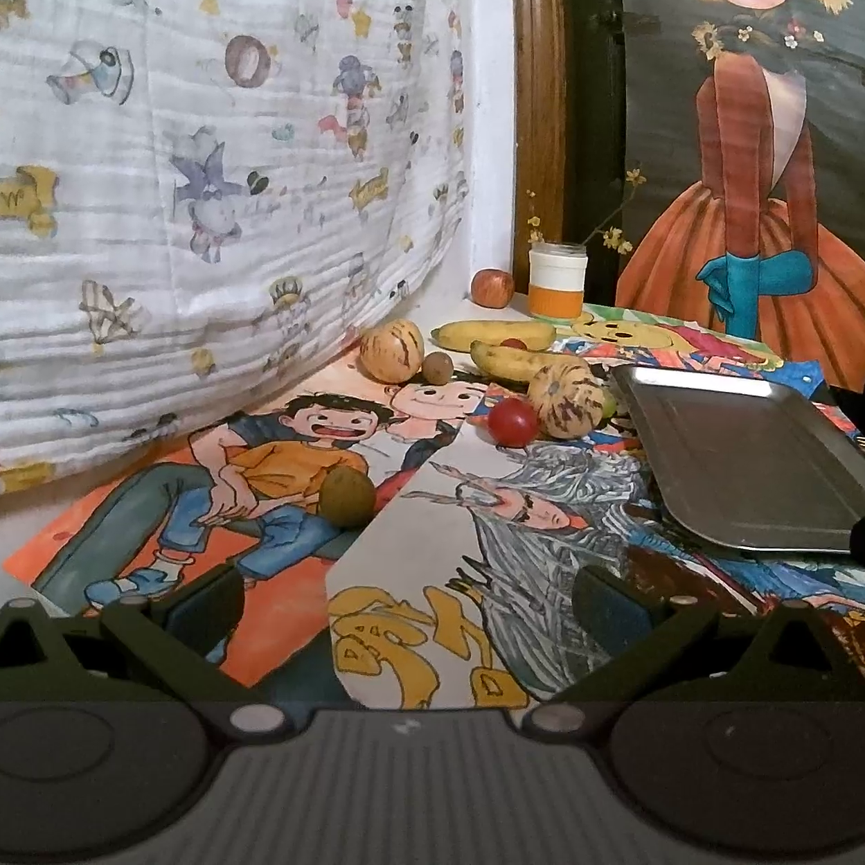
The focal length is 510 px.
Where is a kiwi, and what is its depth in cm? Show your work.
Location: (346, 496)
Opposite edges: (337, 528), (357, 471)
Size in pixels = √((357 - 337)² + (528 - 471)²) = 60 px
Actual size ≈ 2.8 cm
Depth = focal length · actual size / size in pixels = 510 · 2.8 / 60 = 23.8 cm
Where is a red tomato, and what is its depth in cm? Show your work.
Location: (512, 421)
Opposite edges: (499, 402), (527, 444)
Size in pixels = √((527 - 499)² + (444 - 402)²) = 50 px
Actual size ≈ 3.2 cm
Depth = focal length · actual size / size in pixels = 510 · 3.2 / 50 = 32.6 cm
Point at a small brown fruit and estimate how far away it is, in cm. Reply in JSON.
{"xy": [438, 366], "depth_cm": 42.2}
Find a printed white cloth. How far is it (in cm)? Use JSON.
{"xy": [125, 172], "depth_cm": 18.6}
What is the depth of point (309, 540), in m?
0.23
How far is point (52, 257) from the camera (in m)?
0.17
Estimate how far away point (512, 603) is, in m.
0.17
